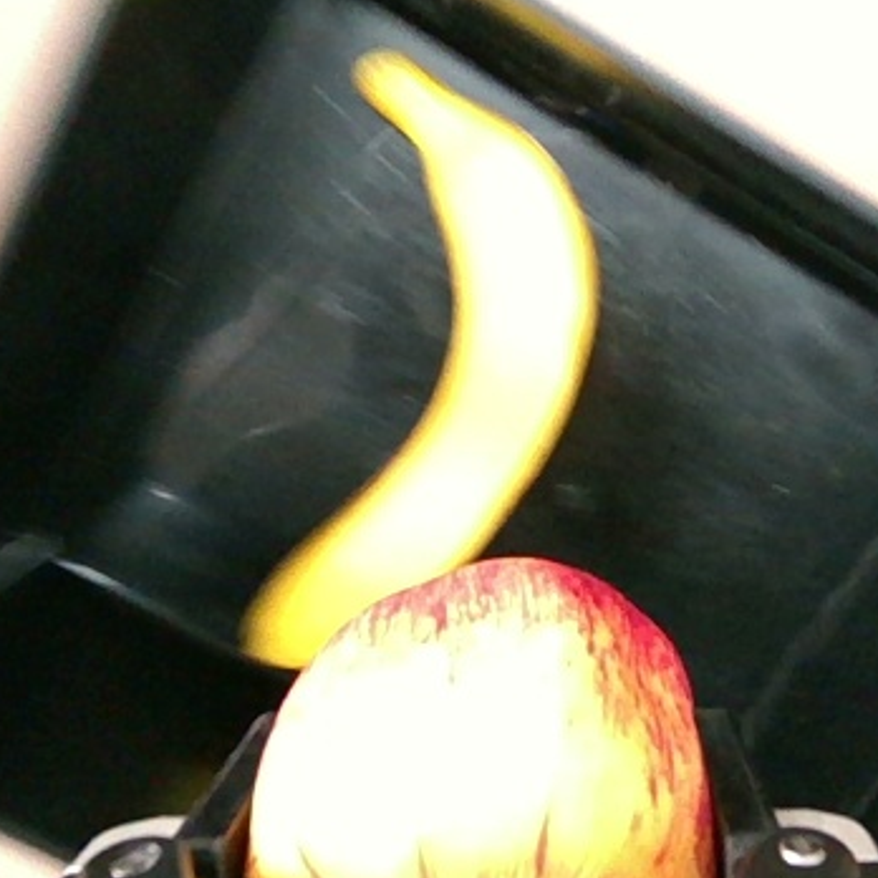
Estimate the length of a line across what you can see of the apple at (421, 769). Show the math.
Physical span: about 5.6 cm
Edge pixels: (261, 769), (705, 769)
Span in the image = 705 - 261 = 444 px
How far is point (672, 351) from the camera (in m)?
0.317
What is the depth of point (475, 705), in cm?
12.0
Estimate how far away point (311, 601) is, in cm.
29.8
